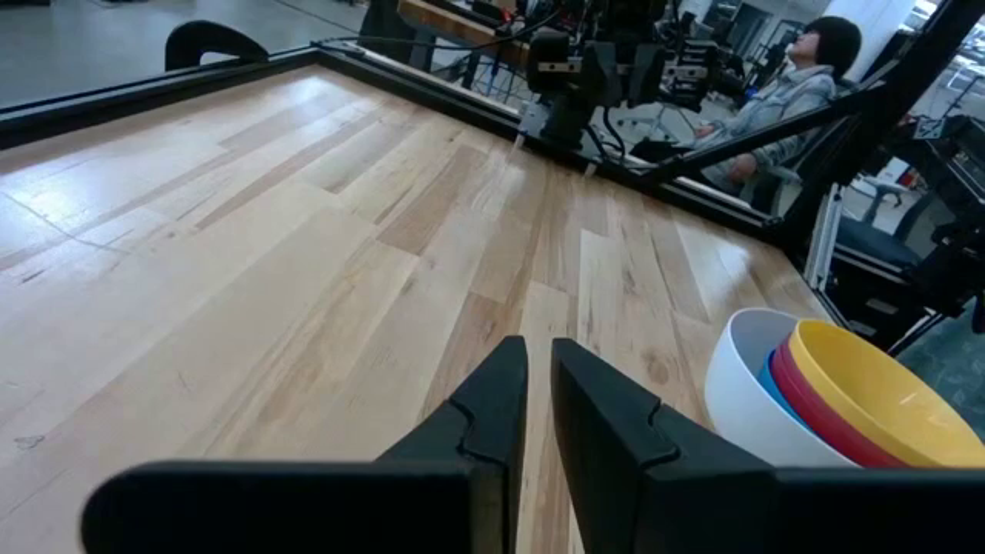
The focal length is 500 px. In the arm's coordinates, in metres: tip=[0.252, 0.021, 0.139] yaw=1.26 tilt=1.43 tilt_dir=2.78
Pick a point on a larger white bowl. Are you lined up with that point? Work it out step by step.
Larger white bowl: at (754, 423)
Where the gripper would land if lowered straight down: below the picture
Gap right in the picture ≈ 0.178 m
Gap up in the picture ≈ 0.126 m
Picture right, in the arm's axes = (cos(yaw), sin(yaw)) = (cos(1.26), sin(1.26)) = (0.306, 0.952)
Picture up, in the arm's axes = (-sin(yaw), cos(yaw)) = (-0.952, 0.306)
Move = gap right * picture right + gap up * picture up = 0.178 * (0.306, 0.952) + 0.126 * (-0.952, 0.306) = (-0.065, 0.208) m
Goal = tip + move = (0.252, 0.021) + (-0.065, 0.208) = (0.187, 0.229) m
Distance to move = sqrt((-0.065)^2 + 0.208^2) = 0.218 m
Lined up (within 0.02 m)? 0.218 >= 0.02, so no
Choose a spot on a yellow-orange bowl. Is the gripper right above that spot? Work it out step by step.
Yellow-orange bowl: at (870, 390)
Where the gripper would land if lowered straight down: below the picture
Gap right in the picture ≈ 0.294 m
Gap up in the picture ≈ 0.184 m
Picture right, in the arm's axes = (cos(yaw), sin(yaw)) = (cos(1.26), sin(1.26)) = (0.306, 0.952)
Picture up, in the arm's axes = (-sin(yaw), cos(yaw)) = (-0.952, 0.306)
Move = gap right * picture right + gap up * picture up = 0.294 * (0.306, 0.952) + 0.184 * (-0.952, 0.306) = (-0.085, 0.336) m
Goal = tip + move = (0.252, 0.021) + (-0.085, 0.336) = (0.167, 0.357) m
Distance to move = sqrt((-0.085)^2 + 0.336^2) = 0.347 m
Lined up (within 0.02 m)? 0.347 >= 0.02, so no
